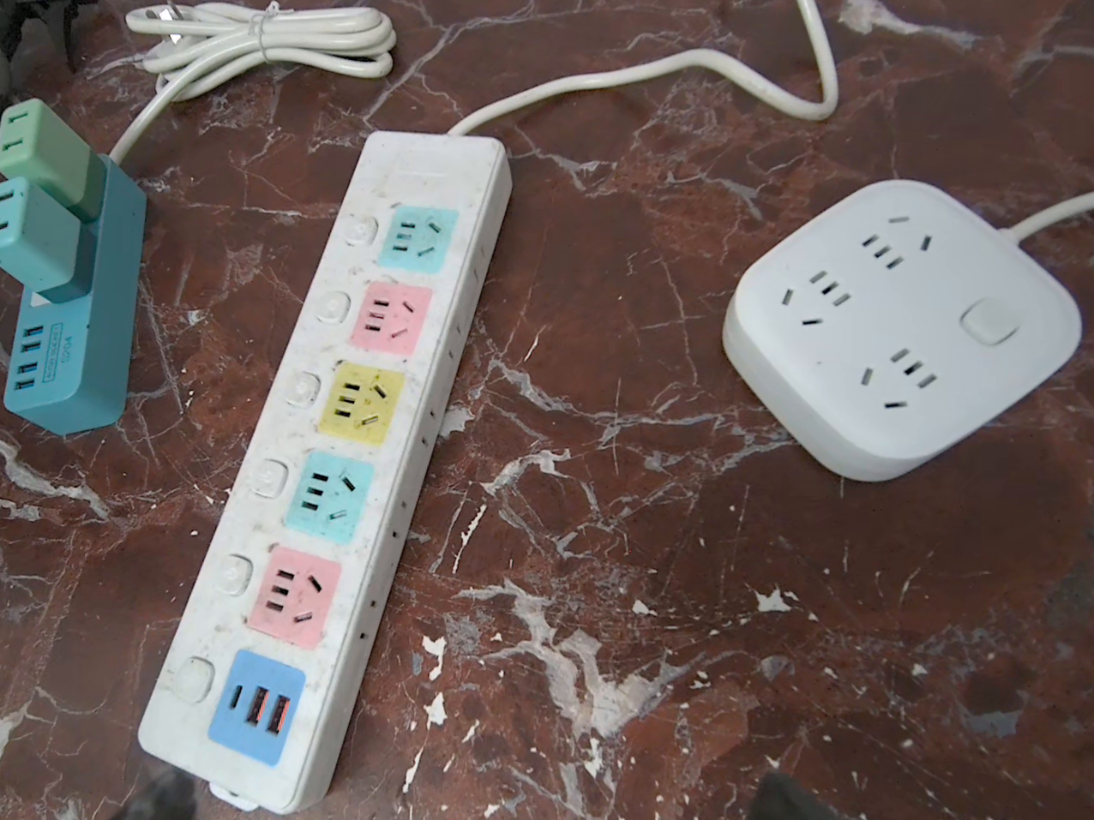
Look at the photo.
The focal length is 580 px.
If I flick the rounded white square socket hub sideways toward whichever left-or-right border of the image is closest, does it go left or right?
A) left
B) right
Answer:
B)
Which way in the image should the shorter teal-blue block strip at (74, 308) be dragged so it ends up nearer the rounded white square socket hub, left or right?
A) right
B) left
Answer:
A)
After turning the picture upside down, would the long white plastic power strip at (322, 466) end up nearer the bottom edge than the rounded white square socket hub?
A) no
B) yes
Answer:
A)
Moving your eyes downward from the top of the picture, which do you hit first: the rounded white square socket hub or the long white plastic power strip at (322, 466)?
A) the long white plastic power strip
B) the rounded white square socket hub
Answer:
B)
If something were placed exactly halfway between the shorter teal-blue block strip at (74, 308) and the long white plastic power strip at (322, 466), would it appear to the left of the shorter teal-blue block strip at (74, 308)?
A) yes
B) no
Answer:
B)
